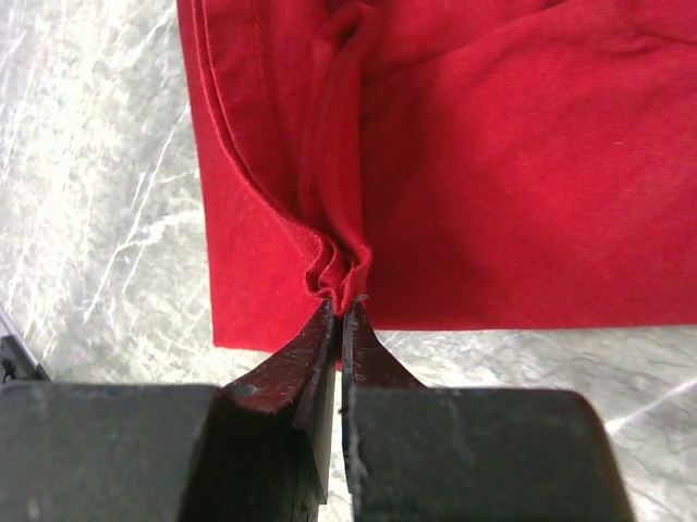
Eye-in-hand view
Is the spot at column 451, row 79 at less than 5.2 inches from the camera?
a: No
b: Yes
a: No
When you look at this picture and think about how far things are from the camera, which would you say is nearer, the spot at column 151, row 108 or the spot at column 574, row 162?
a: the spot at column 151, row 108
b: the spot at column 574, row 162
b: the spot at column 574, row 162
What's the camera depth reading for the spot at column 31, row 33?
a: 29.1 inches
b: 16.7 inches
b: 16.7 inches
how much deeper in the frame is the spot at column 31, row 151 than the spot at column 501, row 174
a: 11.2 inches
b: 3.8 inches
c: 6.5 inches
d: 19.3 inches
a: 11.2 inches
